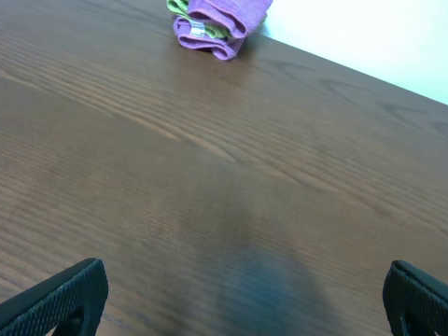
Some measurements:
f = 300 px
Are you pointing at the small white tag closely enough that the miss is under 0.05 m?
(1) No
(2) Yes
1
Give me the in-plane correction for aiming the gripper at the mauve cloth near x=239, y=14.
(1) left 0.006 m / down 0.079 m
(2) left 0.006 m / up 0.079 m
2
The small white tag is how far from the camera?
(1) 0.440 m
(2) 0.639 m
1
remaining gripper advance to the mauve cloth near x=239, y=14?
(1) 0.392 m
(2) 0.179 m
(3) 0.081 m
1
